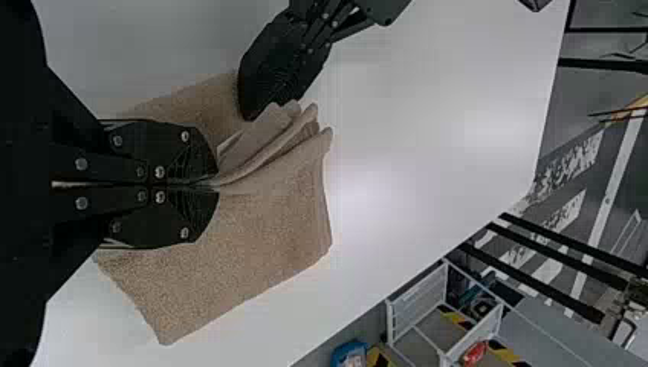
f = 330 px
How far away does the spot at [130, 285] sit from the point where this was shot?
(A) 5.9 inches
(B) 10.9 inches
B
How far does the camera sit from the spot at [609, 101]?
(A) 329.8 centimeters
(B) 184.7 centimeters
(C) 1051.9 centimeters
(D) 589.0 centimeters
A
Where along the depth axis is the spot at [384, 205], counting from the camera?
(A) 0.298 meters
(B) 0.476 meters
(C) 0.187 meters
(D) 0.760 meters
B
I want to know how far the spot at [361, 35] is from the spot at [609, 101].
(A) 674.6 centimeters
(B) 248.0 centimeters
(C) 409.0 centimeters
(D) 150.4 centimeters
C
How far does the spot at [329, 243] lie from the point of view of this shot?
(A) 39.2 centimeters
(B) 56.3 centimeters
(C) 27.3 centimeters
A
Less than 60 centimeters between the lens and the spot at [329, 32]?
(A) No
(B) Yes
B
